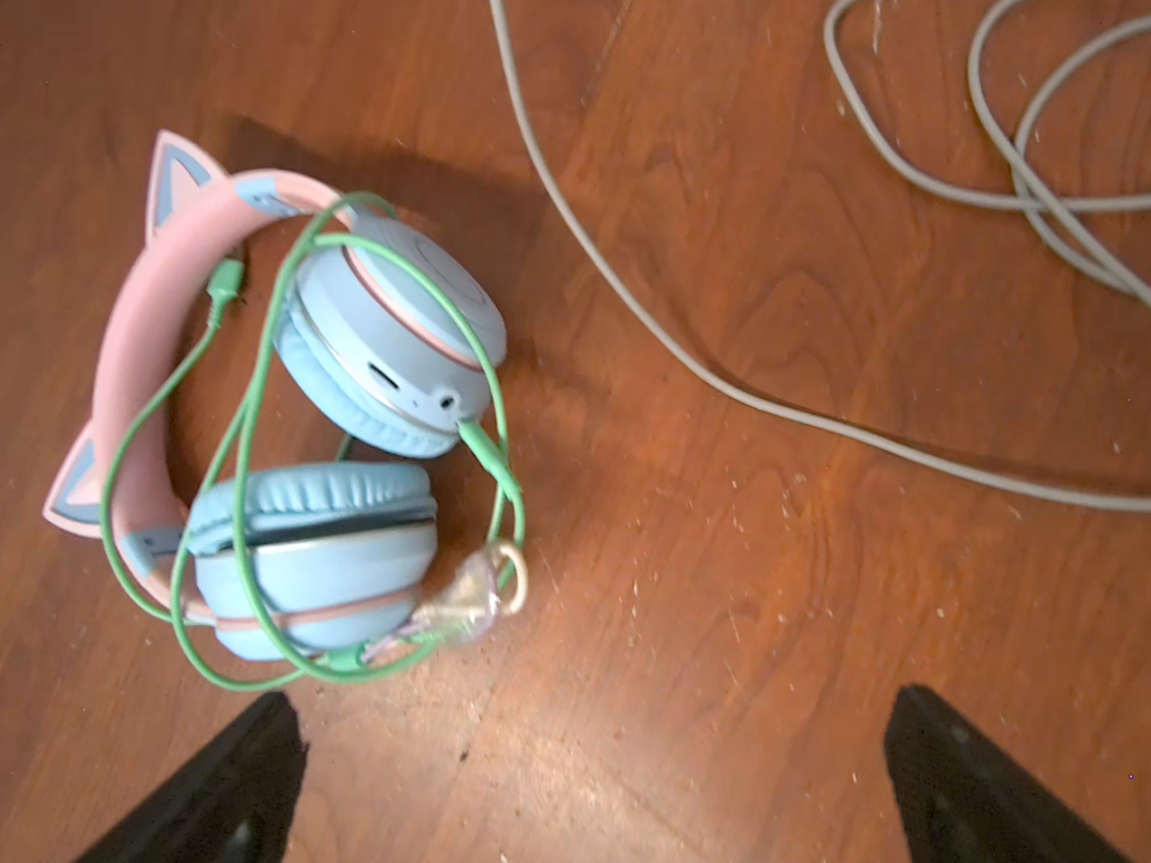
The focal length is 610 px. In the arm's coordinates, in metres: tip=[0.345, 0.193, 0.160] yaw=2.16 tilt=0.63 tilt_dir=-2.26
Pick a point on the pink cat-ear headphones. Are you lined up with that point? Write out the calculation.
Pink cat-ear headphones: pixel (305, 541)
Going straight down, the gripper lands at: (664, 563)
Error right in the picture ≈ -0.104 m
Error up in the picture ≈ 0.015 m
Picture right, in the arm's axes = (cos(yaw), sin(yaw)) = (cos(2.16), sin(2.16)) = (-0.556, 0.831)
Picture up, in the arm's axes = (-sin(yaw), cos(yaw)) = (-0.831, -0.556)
Move = error right × picture right + error up × picture up = -0.104 × (-0.556, 0.831) + 0.015 × (-0.831, -0.556) = (0.045, -0.095) m
Goal = tip + move = (0.345, 0.193) + (0.045, -0.095) = (0.390, 0.098) m
Distance to move = √(0.045² + (-0.095)²) = 0.105 m
Lined up (within 0.02 m)? 0.105 ≥ 0.02, so no
